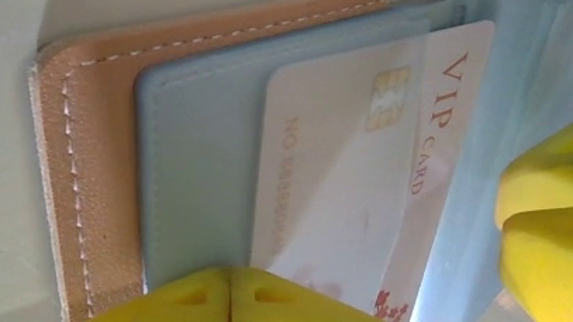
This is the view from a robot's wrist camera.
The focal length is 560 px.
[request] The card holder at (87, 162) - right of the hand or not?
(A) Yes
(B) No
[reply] (B) No
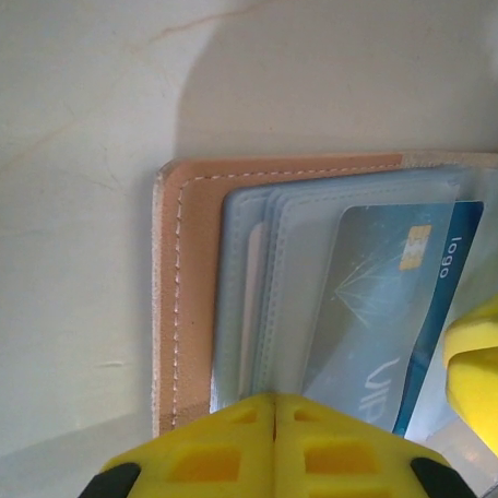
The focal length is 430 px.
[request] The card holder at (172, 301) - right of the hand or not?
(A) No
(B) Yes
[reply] (A) No
